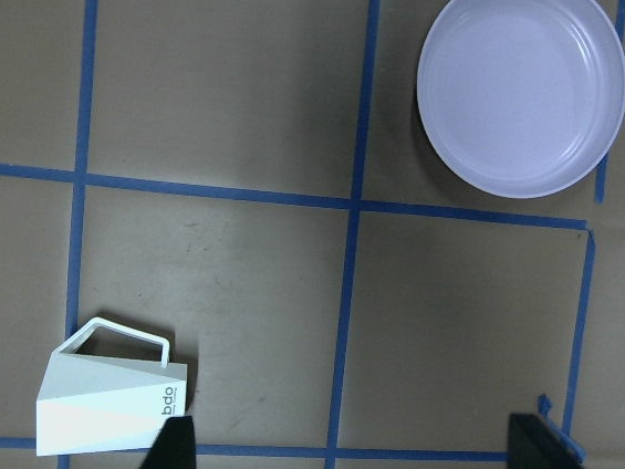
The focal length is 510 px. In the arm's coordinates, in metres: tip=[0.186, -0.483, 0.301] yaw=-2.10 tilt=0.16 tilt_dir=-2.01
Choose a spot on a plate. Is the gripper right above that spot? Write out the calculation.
Plate: at (523, 74)
Going straight down, the gripper lands at: (275, 270)
Error right in the picture: about 0.237 m
Error up in the picture: about 0.178 m
Picture right, in the arm's axes = (cos(yaw), sin(yaw)) = (cos(-2.10), sin(-2.10)) = (-0.505, -0.863)
Picture up, in the arm's axes = (-sin(yaw), cos(yaw)) = (0.863, -0.505)
Move = error right * picture right + error up * picture up = 0.237 * (-0.505, -0.863) + 0.178 * (0.863, -0.505) = (0.034, -0.294) m
Target = tip + move = (0.186, -0.483) + (0.034, -0.294) = (0.220, -0.777) m
Length of the move = sqrt(0.034^2 + (-0.294)^2) = 0.296 m
Lined up (within 0.02 m)? 0.296 >= 0.02, so no
